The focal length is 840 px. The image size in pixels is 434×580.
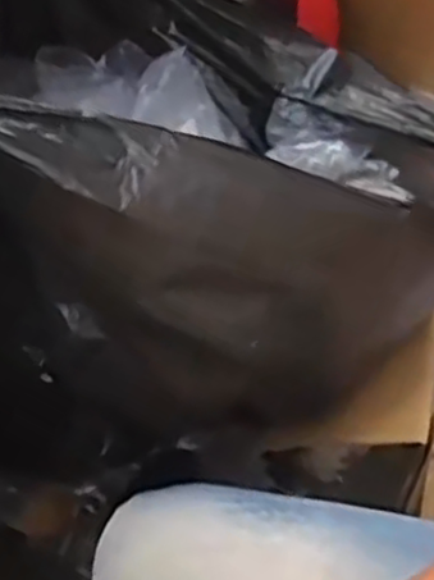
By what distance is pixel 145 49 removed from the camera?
0.951m

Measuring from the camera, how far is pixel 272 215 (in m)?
0.579

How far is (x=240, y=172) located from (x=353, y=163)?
310 millimetres

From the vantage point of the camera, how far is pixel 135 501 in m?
0.597

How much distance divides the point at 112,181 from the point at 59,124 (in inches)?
2.00

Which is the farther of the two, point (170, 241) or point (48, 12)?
point (48, 12)

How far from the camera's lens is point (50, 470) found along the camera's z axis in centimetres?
90.9

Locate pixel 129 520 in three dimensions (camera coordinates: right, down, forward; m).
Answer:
(-0.059, 0.150, 0.584)

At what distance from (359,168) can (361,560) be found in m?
0.443

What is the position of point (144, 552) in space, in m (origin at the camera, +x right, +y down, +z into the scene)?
(-0.048, 0.162, 0.556)

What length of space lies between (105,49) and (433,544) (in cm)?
63.9

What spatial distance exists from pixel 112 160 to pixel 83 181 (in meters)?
0.026

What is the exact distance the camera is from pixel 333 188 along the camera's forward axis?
57.3 cm

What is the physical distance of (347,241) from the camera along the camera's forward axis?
0.593 meters

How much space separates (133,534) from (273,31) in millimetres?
500

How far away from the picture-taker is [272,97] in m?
0.844

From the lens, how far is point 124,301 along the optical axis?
2.050 ft

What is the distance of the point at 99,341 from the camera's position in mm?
711

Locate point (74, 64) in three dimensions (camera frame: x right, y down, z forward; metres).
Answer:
(-0.156, -0.250, 0.902)
